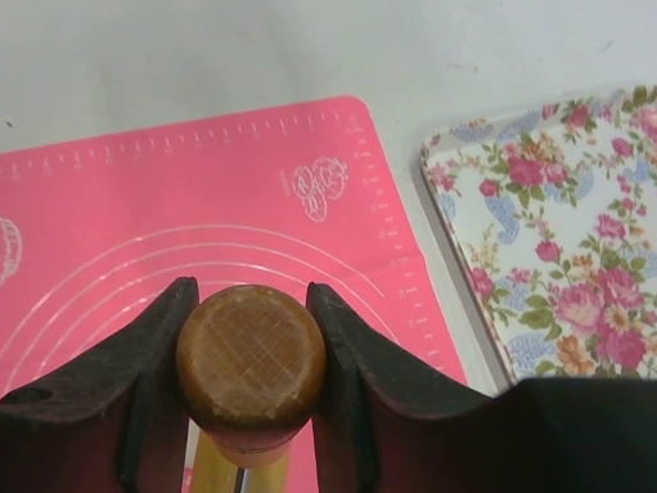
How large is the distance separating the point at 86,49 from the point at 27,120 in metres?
0.07

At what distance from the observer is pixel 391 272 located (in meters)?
0.35

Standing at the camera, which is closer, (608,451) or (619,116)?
(608,451)

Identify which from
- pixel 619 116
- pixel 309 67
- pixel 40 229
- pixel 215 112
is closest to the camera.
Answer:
pixel 40 229

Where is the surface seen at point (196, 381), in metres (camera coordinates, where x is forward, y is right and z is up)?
(0.094, -0.023, -0.023)

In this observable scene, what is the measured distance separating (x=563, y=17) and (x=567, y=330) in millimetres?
255

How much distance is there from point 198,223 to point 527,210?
215 millimetres

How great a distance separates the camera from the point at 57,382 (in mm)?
77

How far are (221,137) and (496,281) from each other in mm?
198

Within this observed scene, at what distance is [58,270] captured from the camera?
1.028ft

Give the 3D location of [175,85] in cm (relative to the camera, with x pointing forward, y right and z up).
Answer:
(37.2, -10.6, 11.1)

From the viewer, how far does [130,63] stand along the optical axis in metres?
0.37

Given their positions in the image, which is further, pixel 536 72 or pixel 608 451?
pixel 536 72

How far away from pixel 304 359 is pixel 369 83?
33.6 cm

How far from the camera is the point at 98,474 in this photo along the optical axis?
2.30 inches

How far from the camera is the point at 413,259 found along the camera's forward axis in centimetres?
36.0

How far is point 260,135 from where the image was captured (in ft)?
1.21

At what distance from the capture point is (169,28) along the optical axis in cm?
38.6

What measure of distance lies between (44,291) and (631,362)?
1.158ft

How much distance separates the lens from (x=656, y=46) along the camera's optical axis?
18.24 inches

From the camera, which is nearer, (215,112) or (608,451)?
(608,451)

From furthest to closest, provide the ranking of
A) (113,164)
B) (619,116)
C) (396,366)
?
(619,116) → (113,164) → (396,366)

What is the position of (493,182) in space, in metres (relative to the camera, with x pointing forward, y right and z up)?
(0.387, 0.108, 0.043)
